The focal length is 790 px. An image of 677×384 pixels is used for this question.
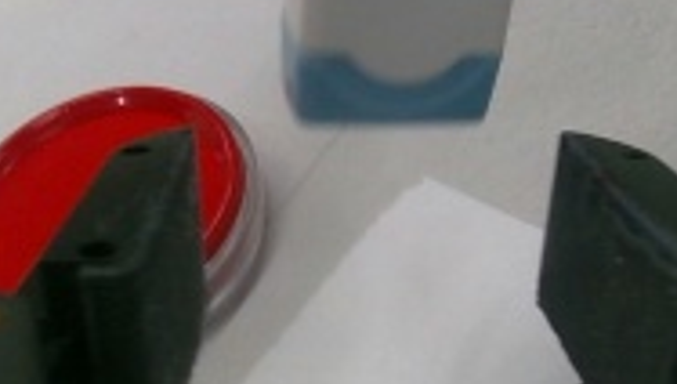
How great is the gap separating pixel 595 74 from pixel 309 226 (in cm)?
8.5

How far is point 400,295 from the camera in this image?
17.5 cm

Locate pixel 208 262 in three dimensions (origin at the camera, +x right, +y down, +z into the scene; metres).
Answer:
(-0.030, 0.016, 0.177)

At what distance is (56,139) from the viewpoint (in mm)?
210

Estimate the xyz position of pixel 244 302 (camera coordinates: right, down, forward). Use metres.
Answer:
(-0.022, 0.026, 0.181)

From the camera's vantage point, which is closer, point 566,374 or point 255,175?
point 566,374

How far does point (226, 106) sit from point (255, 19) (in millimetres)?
38

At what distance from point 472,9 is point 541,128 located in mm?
115

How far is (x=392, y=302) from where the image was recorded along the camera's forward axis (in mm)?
174

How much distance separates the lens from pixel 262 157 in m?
0.21

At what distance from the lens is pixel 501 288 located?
0.564ft

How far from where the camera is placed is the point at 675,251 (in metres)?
0.07

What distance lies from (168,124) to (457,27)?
0.13 meters

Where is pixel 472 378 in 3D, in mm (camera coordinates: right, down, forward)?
(27, 38, 159)

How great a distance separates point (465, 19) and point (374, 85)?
12 mm

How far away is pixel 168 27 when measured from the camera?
25.6cm

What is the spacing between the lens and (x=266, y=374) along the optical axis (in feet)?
0.55

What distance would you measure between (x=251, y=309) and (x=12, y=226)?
65 millimetres

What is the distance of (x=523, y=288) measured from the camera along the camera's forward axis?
0.17 metres
